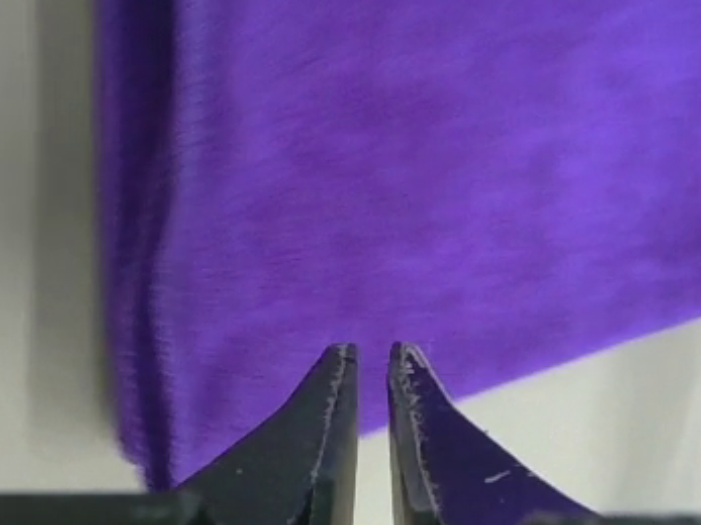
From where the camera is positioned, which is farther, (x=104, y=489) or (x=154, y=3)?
(x=104, y=489)

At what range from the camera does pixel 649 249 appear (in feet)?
0.99

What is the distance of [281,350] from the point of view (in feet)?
0.63

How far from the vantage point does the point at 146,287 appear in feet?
0.54

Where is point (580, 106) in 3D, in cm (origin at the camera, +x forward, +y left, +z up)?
(24.1, -7.1, 4.8)

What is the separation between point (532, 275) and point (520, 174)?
0.04 metres

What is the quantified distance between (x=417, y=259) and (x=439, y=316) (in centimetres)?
2.3

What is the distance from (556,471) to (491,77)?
8.03 inches

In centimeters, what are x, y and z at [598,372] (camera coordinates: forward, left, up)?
(34.3, -10.9, -4.8)

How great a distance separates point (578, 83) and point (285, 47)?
11.0 centimetres

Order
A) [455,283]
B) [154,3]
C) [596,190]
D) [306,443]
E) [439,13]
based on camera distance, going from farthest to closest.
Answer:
[596,190], [455,283], [439,13], [154,3], [306,443]

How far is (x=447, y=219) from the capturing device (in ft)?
0.71

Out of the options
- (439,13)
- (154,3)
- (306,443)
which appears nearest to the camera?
(306,443)

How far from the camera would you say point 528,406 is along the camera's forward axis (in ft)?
1.03

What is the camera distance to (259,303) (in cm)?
18.4

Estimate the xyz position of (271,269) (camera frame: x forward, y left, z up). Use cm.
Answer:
(18.2, 1.8, -0.2)

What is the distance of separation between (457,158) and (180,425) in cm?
9.9

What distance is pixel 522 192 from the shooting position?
0.24 m

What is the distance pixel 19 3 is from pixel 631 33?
0.18m

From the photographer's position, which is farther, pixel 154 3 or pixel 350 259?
pixel 350 259

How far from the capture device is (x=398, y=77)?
0.19 meters

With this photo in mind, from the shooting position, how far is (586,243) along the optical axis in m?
0.27

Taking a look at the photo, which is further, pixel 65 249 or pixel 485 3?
pixel 485 3
